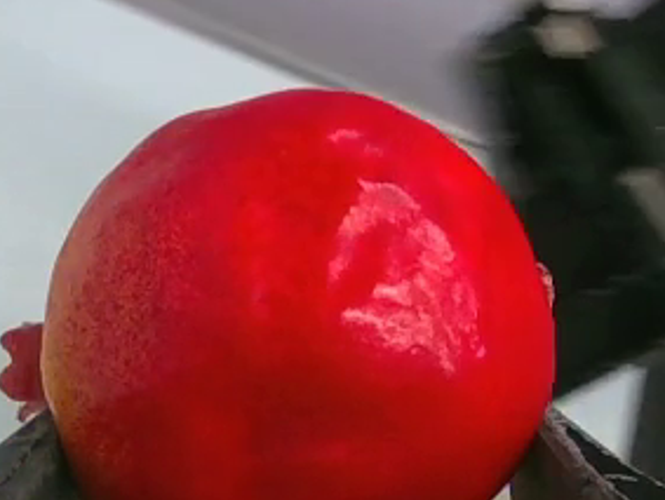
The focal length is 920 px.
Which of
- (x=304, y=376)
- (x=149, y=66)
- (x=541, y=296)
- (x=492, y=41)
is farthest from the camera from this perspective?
(x=149, y=66)

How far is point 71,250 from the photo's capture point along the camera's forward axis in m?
0.132

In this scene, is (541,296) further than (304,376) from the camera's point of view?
Yes

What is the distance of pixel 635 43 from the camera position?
9.61 inches

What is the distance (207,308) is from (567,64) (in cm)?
16.4

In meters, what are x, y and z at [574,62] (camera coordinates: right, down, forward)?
(0.063, -0.049, 0.245)

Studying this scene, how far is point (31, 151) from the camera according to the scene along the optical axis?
588mm

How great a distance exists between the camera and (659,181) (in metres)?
0.243

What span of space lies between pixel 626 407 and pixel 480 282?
1.666ft

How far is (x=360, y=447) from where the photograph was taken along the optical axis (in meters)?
0.111

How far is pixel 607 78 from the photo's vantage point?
0.789ft

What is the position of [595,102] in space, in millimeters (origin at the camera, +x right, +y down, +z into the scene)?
(69, -39, 248)

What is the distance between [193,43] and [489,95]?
45.1 cm

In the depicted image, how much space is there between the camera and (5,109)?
23.73 inches

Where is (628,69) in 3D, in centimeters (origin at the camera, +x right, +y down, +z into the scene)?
(7.6, -4.7, 24.1)

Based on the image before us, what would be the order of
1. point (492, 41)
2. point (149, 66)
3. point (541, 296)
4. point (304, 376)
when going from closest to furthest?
point (304, 376) < point (541, 296) < point (492, 41) < point (149, 66)

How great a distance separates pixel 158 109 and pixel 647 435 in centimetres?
38.8

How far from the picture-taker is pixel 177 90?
0.648 meters

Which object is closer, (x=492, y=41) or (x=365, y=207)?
(x=365, y=207)

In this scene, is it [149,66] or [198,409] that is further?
[149,66]

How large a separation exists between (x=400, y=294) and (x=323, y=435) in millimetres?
20

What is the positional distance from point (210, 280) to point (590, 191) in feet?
0.531

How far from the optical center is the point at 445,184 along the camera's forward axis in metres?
0.121
